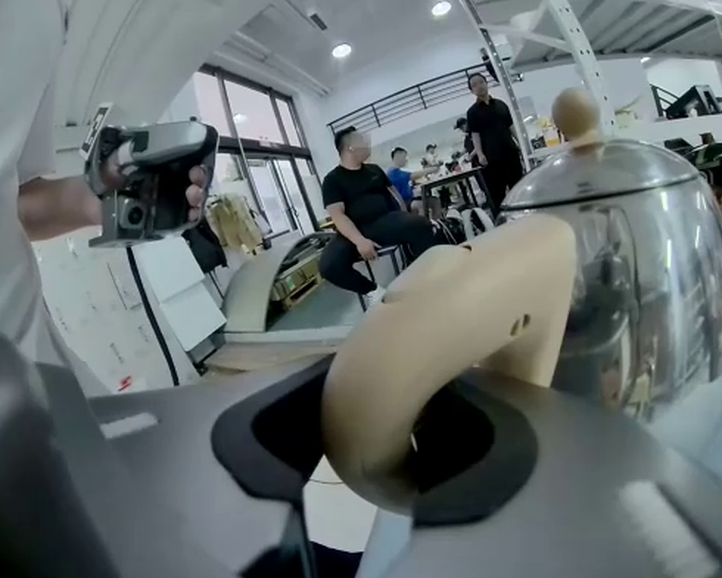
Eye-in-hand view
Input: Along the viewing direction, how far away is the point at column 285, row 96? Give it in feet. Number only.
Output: 15.5
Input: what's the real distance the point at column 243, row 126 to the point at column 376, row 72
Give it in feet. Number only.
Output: 13.8
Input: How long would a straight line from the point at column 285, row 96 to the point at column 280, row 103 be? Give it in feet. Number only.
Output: 1.3
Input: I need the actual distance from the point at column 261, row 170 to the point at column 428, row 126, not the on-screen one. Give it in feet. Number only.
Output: 15.4
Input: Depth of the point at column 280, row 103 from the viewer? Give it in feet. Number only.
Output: 15.2
